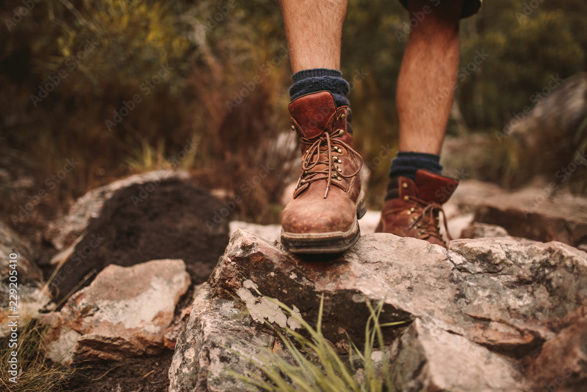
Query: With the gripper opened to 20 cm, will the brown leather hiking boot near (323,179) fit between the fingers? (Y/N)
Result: Y.
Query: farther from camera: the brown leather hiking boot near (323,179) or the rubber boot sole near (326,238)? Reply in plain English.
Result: The farther one is the brown leather hiking boot.
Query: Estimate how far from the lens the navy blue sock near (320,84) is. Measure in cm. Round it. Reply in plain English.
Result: Roughly 57 cm from the viewpoint.
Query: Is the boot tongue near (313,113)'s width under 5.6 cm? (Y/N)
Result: N.
